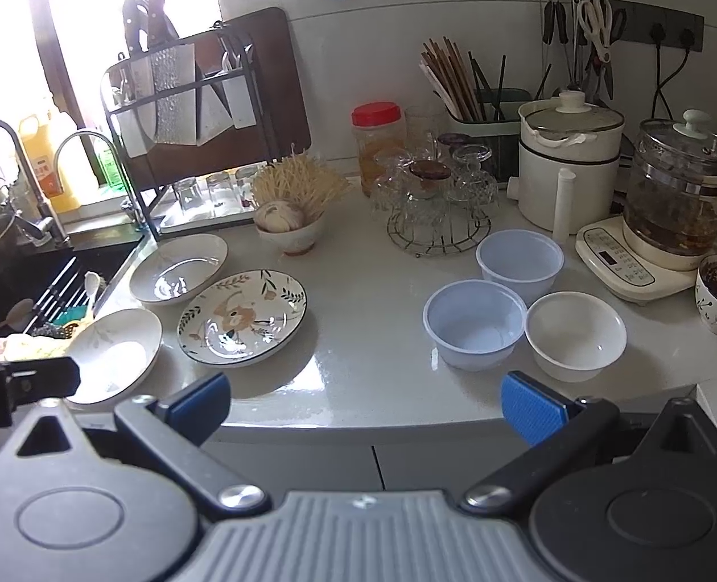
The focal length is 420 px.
Depth order question: does the white bowl located at 575,336 come after the white plate located at 112,353 going away from the camera? Reply YES or NO.
NO
Depth order question: does the floral plate located at 242,316 come after the spot at pixel 115,229 going away from the camera? Reply YES or NO.
NO
Depth order question: does the spot at pixel 568,252 come after the spot at pixel 285,412 going away from the camera? Reply YES or NO.
YES
Depth order question: does the spot at pixel 617,399 come after the spot at pixel 567,231 going away from the camera? Reply YES or NO.
NO
